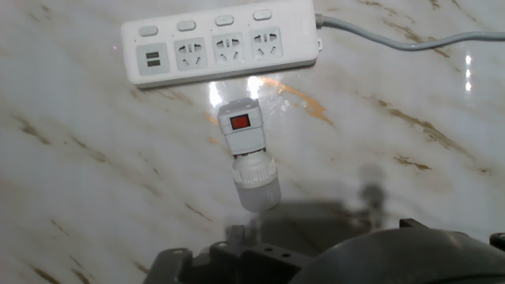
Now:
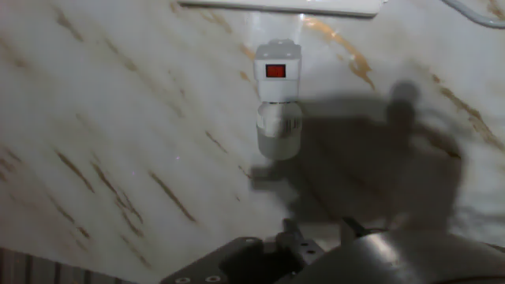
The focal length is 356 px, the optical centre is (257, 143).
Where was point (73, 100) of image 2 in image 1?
[45, 205]
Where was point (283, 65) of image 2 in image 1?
[246, 115]
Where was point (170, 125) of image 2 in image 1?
[148, 206]
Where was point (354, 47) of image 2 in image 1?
[305, 94]
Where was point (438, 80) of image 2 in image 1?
[385, 104]
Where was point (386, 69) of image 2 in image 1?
[338, 105]
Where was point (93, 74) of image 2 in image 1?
[63, 174]
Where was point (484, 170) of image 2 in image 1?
[456, 176]
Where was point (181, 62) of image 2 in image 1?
[149, 142]
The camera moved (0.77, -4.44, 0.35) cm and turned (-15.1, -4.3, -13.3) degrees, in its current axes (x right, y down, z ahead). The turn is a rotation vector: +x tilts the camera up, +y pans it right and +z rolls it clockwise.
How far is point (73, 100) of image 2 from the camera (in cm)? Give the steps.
Same point in image 1: (45, 205)
Lens distortion: small
Without the rotation = (45, 205) rotated by (15.1, 4.3, 13.3) degrees = (81, 65)
Disparity in y = 65 − 100 = -35 px
Pixels from centre = 65 − 143 = -78 px
Depth = (focal length × move down − pixels from centre × move ahead) / disparity = (356 × (-4.44) − (-78) × 0.35) / (-35) = (-1580.64 − (-27.3)) / (-35) = -1553.34 / (-35) = 44.4 cm
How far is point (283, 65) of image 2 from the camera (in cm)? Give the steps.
Same point in image 1: (246, 115)
Lens distortion: small
Without the rotation = (246, 115) rotated by (15.1, 4.3, 13.3) degrees = (291, 18)
Disparity in y = 18 − 65 = -47 px
Pixels from centre = 18 − 143 = -125 px
Depth = (focal length × move down − pixels from centre × move ahead) / disparity = (356 × (-4.44) − (-125) × 0.35) / (-47) = (-1580.64 − (-43.75)) / (-47) = -1536.89 / (-47) = 32.7 cm
